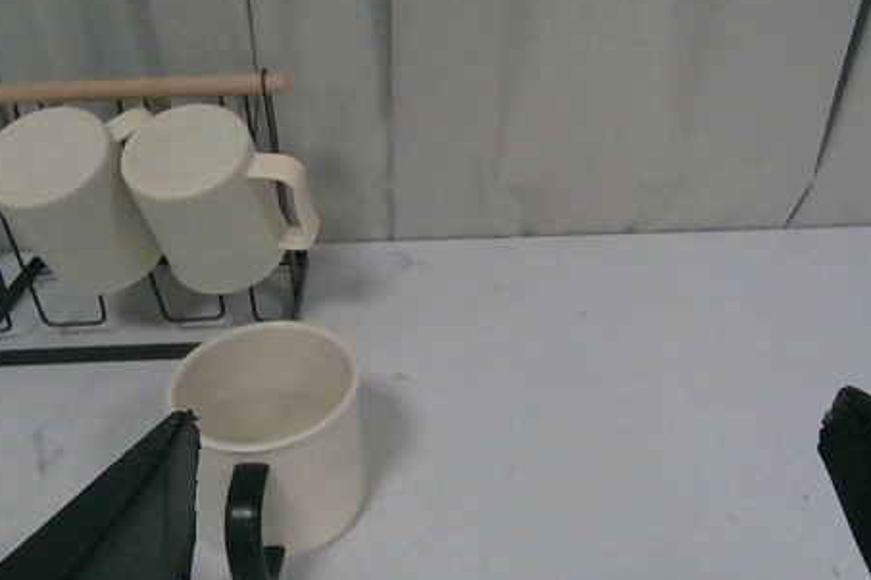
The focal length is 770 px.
Moving the cup away from the photo's centre by pushing: which side is the pusher on, right or left?
A. right
B. left
-> A
To nudge the cup with the gripper, which way should the gripper head, right or left, from the camera's view?
A. right
B. left
-> B
